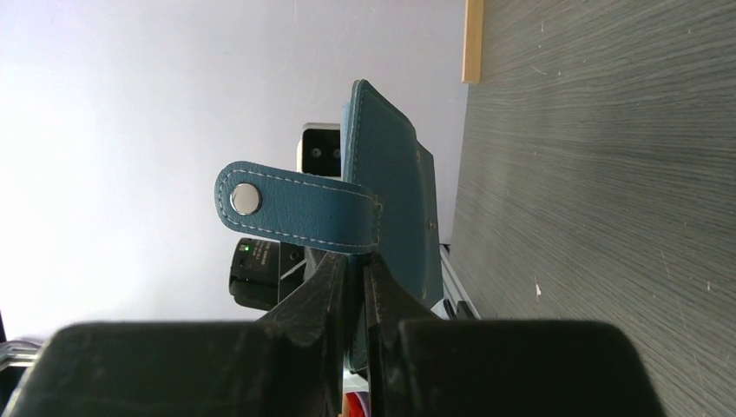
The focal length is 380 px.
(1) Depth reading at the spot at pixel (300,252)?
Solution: 0.262 m
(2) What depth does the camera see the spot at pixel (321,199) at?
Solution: 0.105 m
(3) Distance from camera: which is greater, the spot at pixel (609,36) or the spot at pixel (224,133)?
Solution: The spot at pixel (224,133)
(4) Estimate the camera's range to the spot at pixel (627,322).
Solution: 0.219 m
